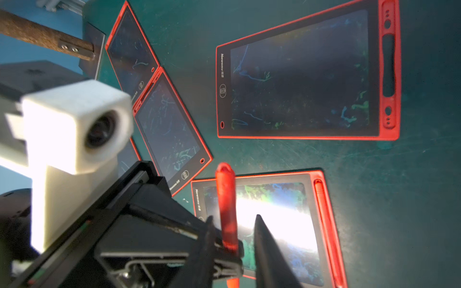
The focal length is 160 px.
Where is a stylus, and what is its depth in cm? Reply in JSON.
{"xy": [224, 172], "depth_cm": 8.6}
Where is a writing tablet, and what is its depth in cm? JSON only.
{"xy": [308, 78], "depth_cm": 20.6}
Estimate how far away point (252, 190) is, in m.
0.246
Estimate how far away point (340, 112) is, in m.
0.190
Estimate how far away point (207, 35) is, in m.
0.285
